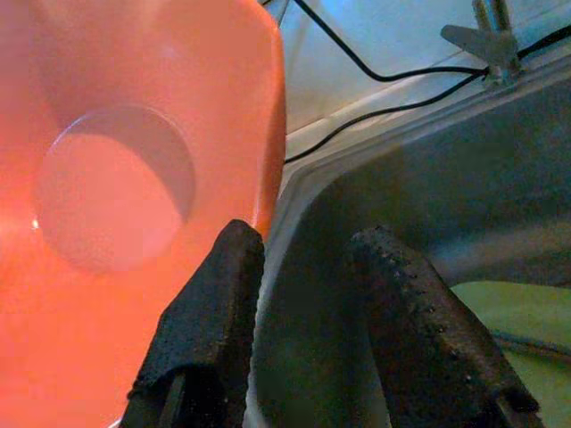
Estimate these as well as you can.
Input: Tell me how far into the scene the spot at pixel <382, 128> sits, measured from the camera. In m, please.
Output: 0.448 m.
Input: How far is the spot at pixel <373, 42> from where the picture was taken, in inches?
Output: 17.0 in.
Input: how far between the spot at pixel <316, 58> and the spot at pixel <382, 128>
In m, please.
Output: 0.124 m.
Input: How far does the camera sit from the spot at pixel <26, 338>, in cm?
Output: 16.9 cm.
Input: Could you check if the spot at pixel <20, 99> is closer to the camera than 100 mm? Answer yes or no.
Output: No.
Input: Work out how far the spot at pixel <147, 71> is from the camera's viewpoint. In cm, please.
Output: 17.8 cm.
